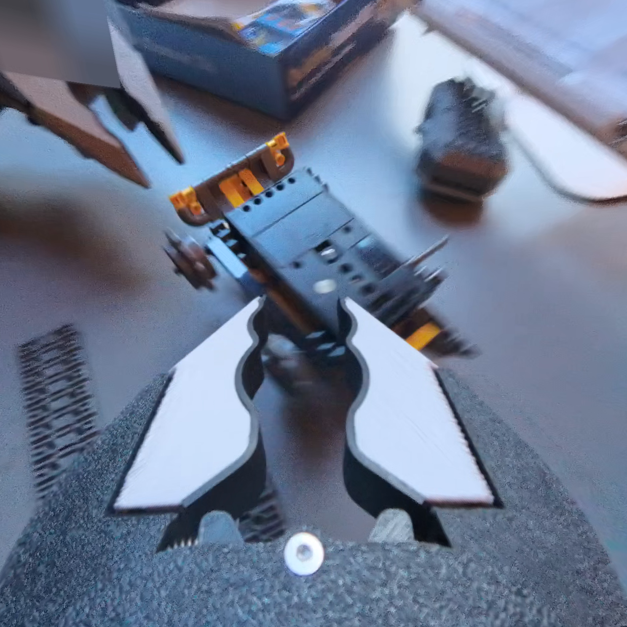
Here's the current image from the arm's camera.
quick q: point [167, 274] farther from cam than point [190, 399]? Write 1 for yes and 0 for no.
1
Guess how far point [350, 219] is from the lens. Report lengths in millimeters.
The camera is separated from point [350, 219] by 181 millimeters.
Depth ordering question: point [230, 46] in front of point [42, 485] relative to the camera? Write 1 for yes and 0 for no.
0
